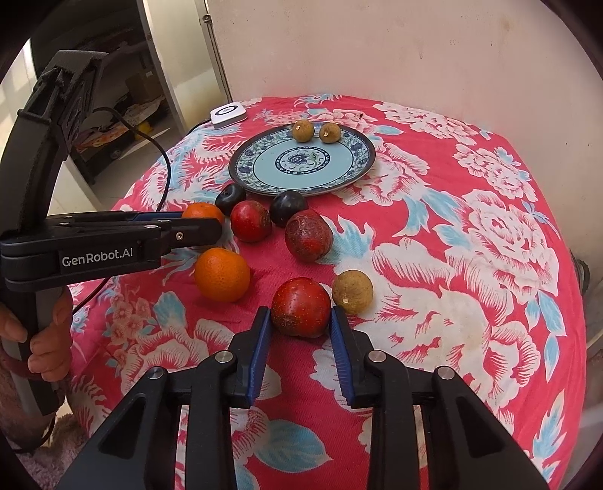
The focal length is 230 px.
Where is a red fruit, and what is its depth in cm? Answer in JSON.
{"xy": [300, 312], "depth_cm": 10.8}
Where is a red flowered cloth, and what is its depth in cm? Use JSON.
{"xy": [449, 225], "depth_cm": 16.0}
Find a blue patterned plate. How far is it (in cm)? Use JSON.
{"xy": [271, 164], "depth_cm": 22.9}
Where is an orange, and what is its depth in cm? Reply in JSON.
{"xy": [222, 274], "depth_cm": 12.9}
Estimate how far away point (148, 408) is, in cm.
4.7
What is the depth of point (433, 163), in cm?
21.2
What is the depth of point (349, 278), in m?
0.125
